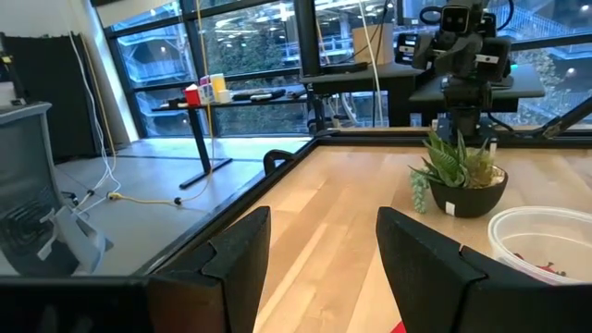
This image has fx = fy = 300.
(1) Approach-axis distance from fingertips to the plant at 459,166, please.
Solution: Estimated 27.0 centimetres.
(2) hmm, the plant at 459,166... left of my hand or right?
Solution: Confirmed: right.
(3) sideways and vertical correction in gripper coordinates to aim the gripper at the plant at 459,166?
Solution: Shift 19.8 centimetres right and 7.3 centimetres down.
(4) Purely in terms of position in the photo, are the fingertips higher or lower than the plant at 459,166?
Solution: In the photo, the fingertips appear lower than the plant at 459,166.
